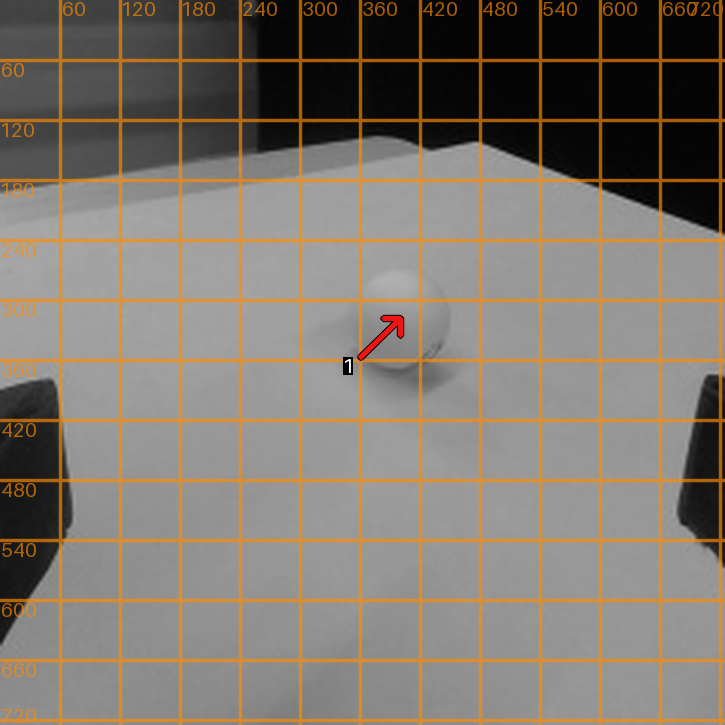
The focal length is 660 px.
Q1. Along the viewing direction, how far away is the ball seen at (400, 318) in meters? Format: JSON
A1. {"value_m": 0.245}

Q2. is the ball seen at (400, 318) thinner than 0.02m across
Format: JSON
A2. {"value": false}

